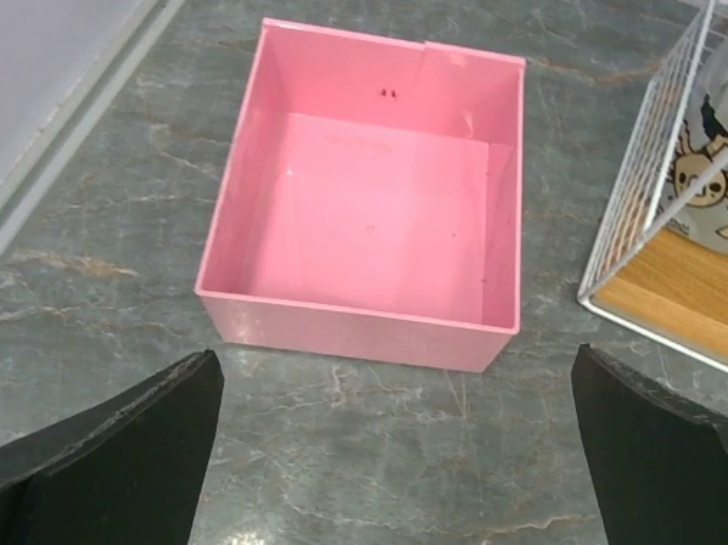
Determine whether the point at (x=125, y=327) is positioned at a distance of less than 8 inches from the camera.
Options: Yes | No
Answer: No
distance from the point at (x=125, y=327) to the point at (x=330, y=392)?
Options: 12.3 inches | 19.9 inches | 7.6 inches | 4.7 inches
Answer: 4.7 inches
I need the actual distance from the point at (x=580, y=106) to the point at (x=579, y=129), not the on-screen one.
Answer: 0.8 inches
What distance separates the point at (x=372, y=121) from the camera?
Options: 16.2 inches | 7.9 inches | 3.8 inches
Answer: 16.2 inches
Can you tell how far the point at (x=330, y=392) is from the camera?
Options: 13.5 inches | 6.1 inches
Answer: 13.5 inches
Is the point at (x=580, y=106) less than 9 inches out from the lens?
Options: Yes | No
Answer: No
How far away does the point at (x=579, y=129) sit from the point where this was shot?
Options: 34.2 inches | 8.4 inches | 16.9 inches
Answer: 16.9 inches
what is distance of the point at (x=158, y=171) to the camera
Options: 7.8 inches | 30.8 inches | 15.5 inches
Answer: 15.5 inches
